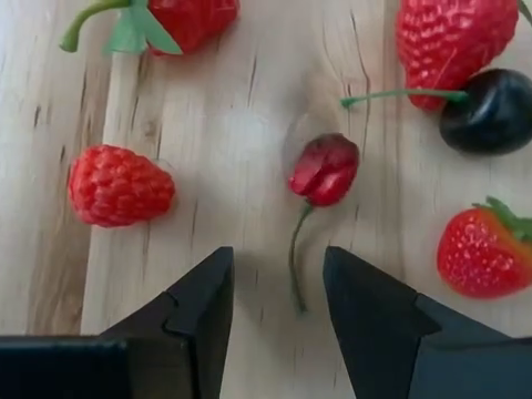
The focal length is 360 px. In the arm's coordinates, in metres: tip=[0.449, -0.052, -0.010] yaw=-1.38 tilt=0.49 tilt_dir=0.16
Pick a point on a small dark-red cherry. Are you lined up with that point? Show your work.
Small dark-red cherry: pixel (324, 169)
Going straight down, the gripper lands at: (285, 264)
Gap right in the image ≈ 0.009 m
Gap up in the image ≈ 0.028 m
Image right, in the arm's axes = (cos(yaw), sin(yaw)) = (cos(-1.38), sin(-1.38)) = (0.190, -0.982)
Image up, in the arm's axes = (-sin(yaw), cos(yaw)) = (0.982, 0.190)
Move = gap right * image right + gap up * image up = 0.009 * (0.190, -0.982) + 0.028 * (0.982, 0.190) = (0.029, -0.004) m
Target = tip + move = (0.449, -0.052) + (0.029, -0.004) = (0.478, -0.056) m
Length of the move = sqrt(0.029^2 + (-0.004)^2) = 0.029 m
Lined up (within 0.02 m)? 0.029 >= 0.02, so no
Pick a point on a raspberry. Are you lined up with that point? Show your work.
Raspberry: pixel (120, 186)
Going straight down, the gripper lands at: (285, 264)
Gap right in the image ≈ -0.046 m
Gap up in the image ≈ 0.021 m
Image right, in the arm's axes = (cos(yaw), sin(yaw)) = (cos(-1.38), sin(-1.38)) = (0.190, -0.982)
Image up, in the arm's axes = (-sin(yaw), cos(yaw)) = (0.982, 0.190)
Move = gap right * image right + gap up * image up = -0.046 * (0.190, -0.982) + 0.021 * (0.982, 0.190) = (0.012, 0.049) m
Target = tip + move = (0.449, -0.052) + (0.012, 0.049) = (0.461, -0.003) m
Length of the move = sqrt(0.012^2 + 0.049^2) = 0.050 m
Lined up (within 0.02 m)? 0.050 >= 0.02, so no
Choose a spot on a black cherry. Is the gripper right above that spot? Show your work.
Black cherry: pixel (490, 111)
Going straight down, the gripper lands at: (285, 264)
Gap right in the image ≈ 0.055 m
Gap up in the image ≈ 0.043 m
Image right, in the arm's axes = (cos(yaw), sin(yaw)) = (cos(-1.38), sin(-1.38)) = (0.190, -0.982)
Image up, in the arm's axes = (-sin(yaw), cos(yaw)) = (0.982, 0.190)
Move = gap right * image right + gap up * image up = 0.055 * (0.190, -0.982) + 0.043 * (0.982, 0.190) = (0.053, -0.046) m
Target = tip + move = (0.449, -0.052) + (0.053, -0.046) = (0.502, -0.098) m
Length of the move = sqrt(0.053^2 + (-0.046)^2) = 0.070 m
Lined up (within 0.02 m)? 0.070 >= 0.02, so no
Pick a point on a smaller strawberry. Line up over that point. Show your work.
Smaller strawberry: pixel (487, 249)
Going straight down, the gripper lands at: (285, 264)
Gap right in the image ≈ 0.055 m
Gap up in the image ≈ 0.005 m
Image right, in the arm's axes = (cos(yaw), sin(yaw)) = (cos(-1.38), sin(-1.38)) = (0.190, -0.982)
Image up, in the arm's axes = (-sin(yaw), cos(yaw)) = (0.982, 0.190)
Move = gap right * image right + gap up * image up = 0.055 * (0.190, -0.982) + 0.005 * (0.982, 0.190) = (0.015, -0.053) m
Target = tip + move = (0.449, -0.052) + (0.015, -0.053) = (0.464, -0.105) m
Length of the move = sqrt(0.015^2 + (-0.053)^2) = 0.055 m
Lined up already (within 0.02 m)? 0.055 >= 0.02, so no
